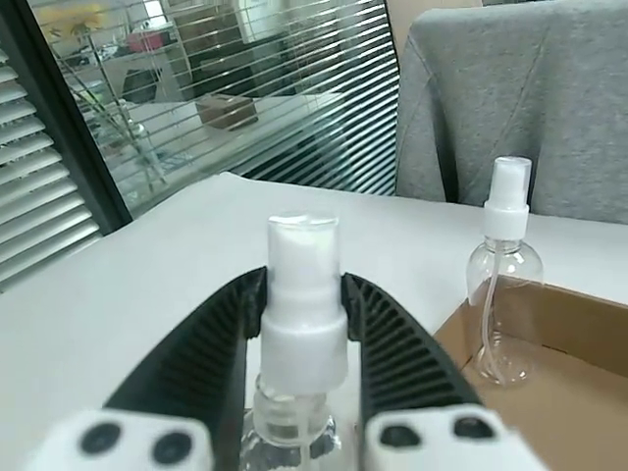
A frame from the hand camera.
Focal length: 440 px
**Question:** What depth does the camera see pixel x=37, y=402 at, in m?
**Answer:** ~0.390 m

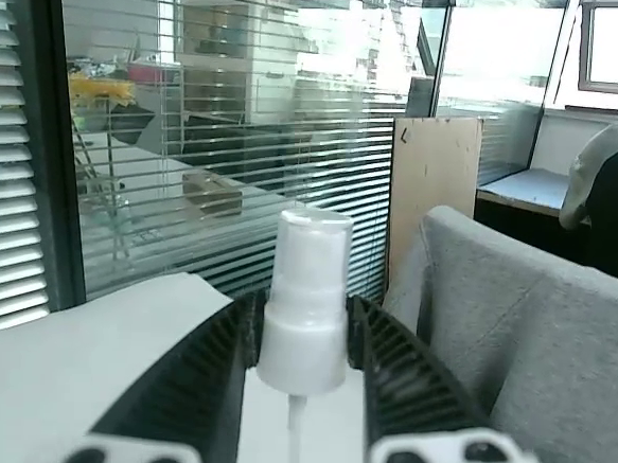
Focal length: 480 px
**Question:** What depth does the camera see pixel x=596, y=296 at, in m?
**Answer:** ~0.412 m

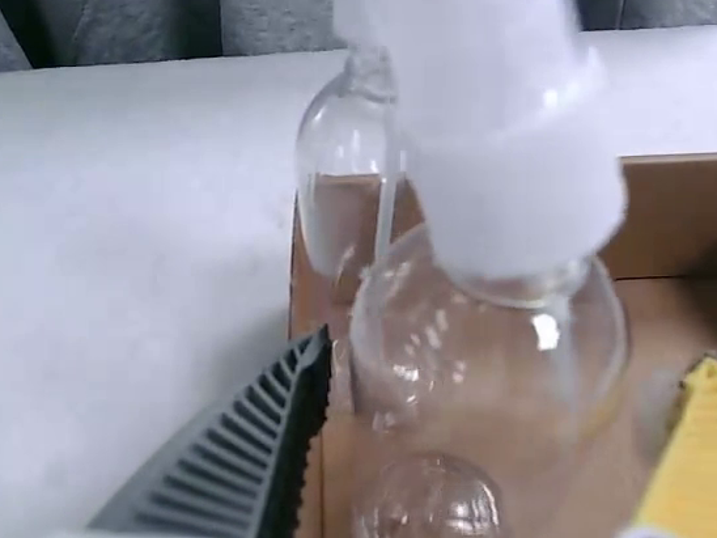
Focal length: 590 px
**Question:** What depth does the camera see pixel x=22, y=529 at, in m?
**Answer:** ~0.166 m

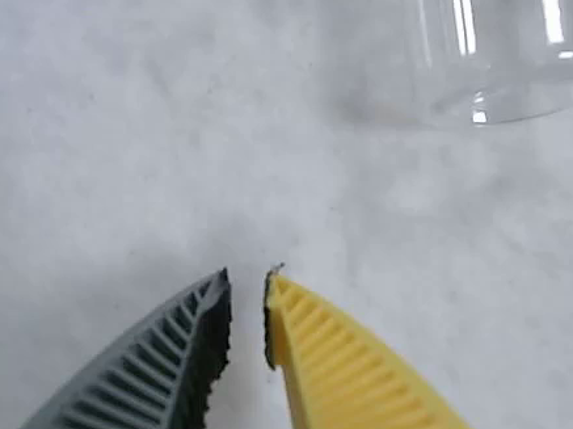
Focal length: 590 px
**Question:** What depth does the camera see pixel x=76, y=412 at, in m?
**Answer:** ~0.088 m

